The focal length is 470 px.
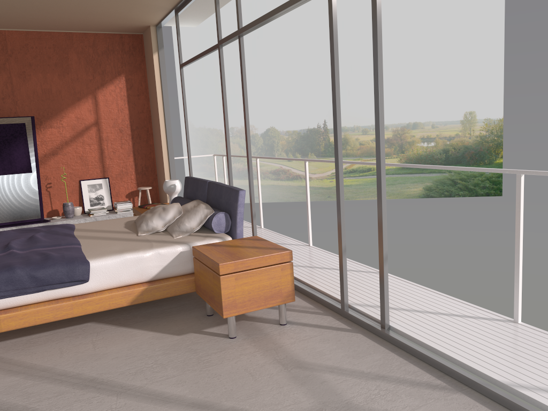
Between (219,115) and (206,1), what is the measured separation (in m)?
18.9

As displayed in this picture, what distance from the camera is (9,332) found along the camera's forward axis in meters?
3.70

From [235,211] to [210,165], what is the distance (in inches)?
857

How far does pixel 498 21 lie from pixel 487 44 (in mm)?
1048

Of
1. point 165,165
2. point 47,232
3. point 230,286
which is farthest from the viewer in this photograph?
point 165,165

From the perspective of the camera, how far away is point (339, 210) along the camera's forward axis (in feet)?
11.3

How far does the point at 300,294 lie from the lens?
4.14 meters

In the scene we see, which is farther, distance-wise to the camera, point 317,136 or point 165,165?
point 317,136

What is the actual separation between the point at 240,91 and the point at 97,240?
2121 cm

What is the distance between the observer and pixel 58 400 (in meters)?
2.68

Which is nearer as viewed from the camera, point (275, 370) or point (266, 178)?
point (275, 370)

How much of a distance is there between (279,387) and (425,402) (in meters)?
0.78

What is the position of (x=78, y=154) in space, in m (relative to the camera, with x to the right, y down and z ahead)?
(-3.17, -0.83, 7.69)

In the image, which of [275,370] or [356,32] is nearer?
[275,370]

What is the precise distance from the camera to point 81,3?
19.7ft

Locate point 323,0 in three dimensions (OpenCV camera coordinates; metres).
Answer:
(2.38, -9.87, 22.81)

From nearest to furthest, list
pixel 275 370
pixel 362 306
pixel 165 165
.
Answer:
pixel 275 370
pixel 362 306
pixel 165 165

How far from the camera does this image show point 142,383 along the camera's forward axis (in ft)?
9.19

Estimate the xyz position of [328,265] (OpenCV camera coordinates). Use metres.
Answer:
(0.54, 0.59, 4.70)

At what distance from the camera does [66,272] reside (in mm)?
3401

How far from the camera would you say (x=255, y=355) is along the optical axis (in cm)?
307

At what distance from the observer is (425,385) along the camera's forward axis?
8.53ft

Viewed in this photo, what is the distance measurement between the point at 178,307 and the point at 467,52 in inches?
855
